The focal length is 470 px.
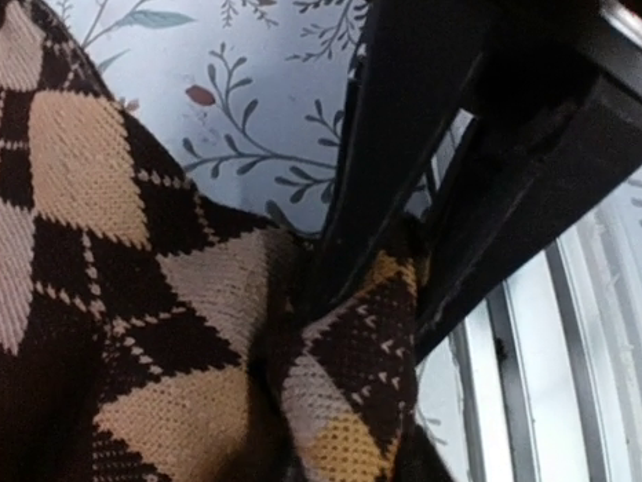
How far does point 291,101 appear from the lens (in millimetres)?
153

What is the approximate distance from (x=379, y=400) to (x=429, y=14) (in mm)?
67

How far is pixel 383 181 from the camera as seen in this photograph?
0.081 m

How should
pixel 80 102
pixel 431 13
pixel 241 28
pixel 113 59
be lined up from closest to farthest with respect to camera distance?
pixel 431 13 → pixel 80 102 → pixel 113 59 → pixel 241 28

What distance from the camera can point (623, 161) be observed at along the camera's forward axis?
0.073m

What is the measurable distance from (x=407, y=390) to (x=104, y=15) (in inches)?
6.42

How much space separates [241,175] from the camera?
0.136 metres

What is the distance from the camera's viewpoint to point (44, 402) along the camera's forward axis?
90 millimetres

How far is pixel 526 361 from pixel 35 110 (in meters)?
0.165

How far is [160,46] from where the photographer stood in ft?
0.494

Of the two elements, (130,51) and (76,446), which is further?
(130,51)

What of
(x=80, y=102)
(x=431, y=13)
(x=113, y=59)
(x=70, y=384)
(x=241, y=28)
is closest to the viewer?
(x=431, y=13)

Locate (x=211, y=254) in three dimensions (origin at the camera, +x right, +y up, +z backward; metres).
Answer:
(-0.027, -0.003, -0.115)

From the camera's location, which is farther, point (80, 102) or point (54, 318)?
point (80, 102)

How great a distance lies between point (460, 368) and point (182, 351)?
0.249 ft

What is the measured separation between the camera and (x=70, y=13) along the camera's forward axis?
148mm

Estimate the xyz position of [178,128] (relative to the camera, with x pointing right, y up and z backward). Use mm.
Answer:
(-44, 34, -137)

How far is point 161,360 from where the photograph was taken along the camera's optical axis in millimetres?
96

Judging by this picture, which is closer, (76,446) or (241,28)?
(76,446)

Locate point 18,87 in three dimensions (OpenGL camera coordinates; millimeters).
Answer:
(-94, 45, -119)

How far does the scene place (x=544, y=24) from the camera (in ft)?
0.221

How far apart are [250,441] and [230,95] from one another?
0.106 meters

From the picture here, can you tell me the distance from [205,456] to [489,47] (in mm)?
96
